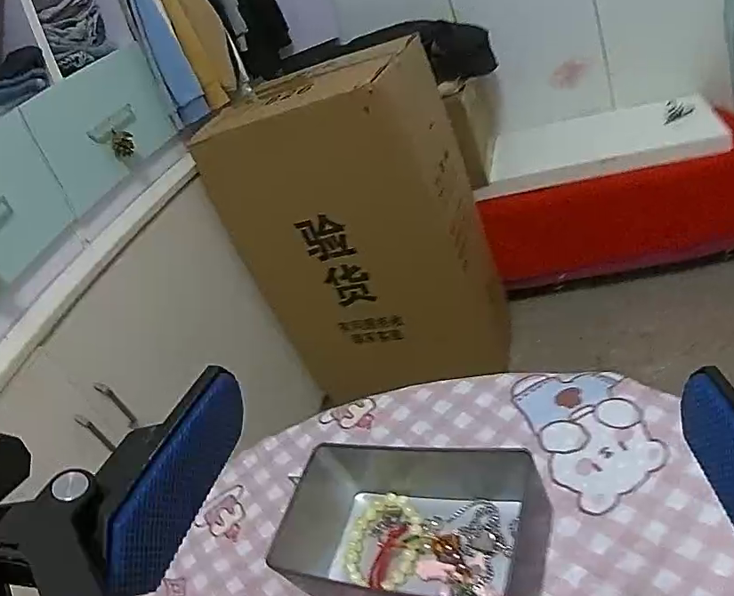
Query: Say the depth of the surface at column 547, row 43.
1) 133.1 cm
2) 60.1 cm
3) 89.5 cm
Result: 1
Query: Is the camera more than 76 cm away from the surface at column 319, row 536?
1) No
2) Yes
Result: 1
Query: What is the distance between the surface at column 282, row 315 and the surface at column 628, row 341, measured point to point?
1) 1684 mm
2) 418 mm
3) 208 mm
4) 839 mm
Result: 4
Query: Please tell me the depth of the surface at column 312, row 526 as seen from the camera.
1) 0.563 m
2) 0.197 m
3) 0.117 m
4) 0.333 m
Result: 4
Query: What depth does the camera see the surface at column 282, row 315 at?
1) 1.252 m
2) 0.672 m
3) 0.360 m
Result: 1
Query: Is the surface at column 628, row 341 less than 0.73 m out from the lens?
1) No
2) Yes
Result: 1
